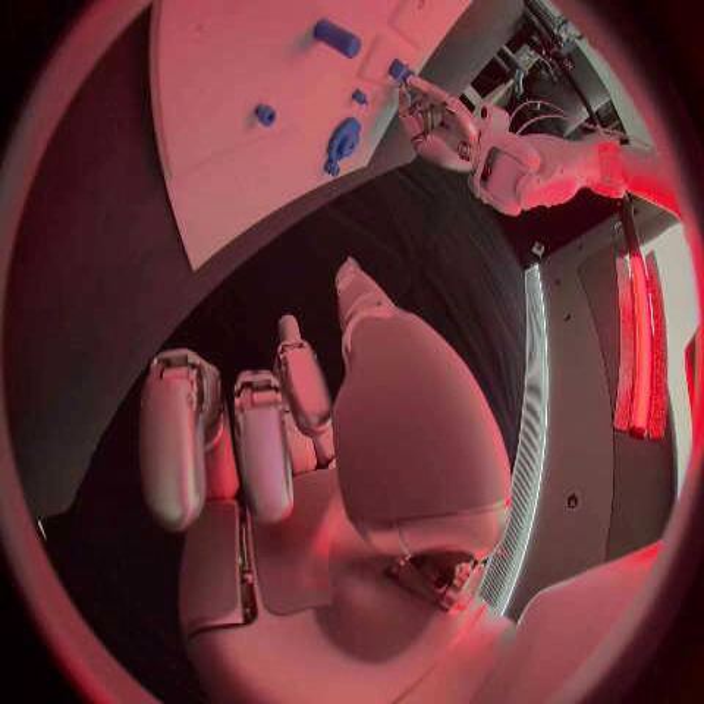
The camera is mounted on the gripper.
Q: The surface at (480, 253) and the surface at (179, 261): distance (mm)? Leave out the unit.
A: 1771
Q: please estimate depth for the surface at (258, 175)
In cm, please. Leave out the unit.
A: 17.5
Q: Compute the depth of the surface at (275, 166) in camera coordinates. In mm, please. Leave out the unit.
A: 184
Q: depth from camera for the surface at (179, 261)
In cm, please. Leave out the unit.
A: 16.3
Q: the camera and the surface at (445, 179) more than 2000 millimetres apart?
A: No
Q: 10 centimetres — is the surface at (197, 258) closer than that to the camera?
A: No
